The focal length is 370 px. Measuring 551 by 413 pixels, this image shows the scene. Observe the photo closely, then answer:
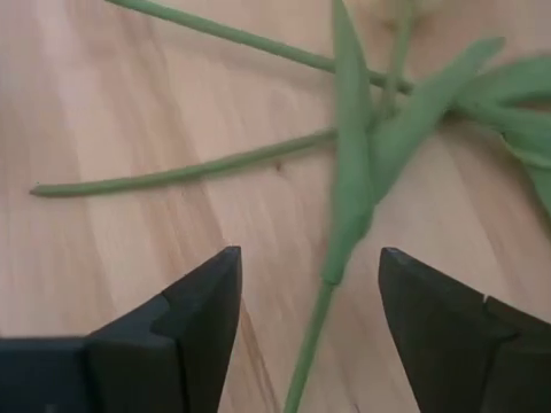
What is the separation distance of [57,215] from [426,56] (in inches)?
6.20

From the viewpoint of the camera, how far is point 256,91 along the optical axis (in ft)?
0.49

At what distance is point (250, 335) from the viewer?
5.24 inches

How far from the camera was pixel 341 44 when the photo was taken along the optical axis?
142mm

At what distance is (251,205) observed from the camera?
0.14m

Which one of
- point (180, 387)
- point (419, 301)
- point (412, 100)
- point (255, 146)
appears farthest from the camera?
point (255, 146)

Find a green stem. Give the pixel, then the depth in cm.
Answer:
(339, 196), 12.9 cm

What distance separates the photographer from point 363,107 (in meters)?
0.13

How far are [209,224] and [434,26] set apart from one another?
0.398 feet

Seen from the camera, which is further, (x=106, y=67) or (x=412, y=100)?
(x=106, y=67)

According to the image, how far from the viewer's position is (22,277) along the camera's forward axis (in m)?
0.14

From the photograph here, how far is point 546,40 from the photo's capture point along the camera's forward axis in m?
0.15

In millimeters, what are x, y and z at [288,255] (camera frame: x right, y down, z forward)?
(5, 18, 137)

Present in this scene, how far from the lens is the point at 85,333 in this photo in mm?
135

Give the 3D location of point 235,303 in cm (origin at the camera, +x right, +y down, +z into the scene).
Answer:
(-1.0, 2.5, 9.7)

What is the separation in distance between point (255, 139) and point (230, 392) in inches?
3.65

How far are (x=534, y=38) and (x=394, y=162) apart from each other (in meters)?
0.09

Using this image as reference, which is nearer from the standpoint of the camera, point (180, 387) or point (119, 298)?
point (180, 387)
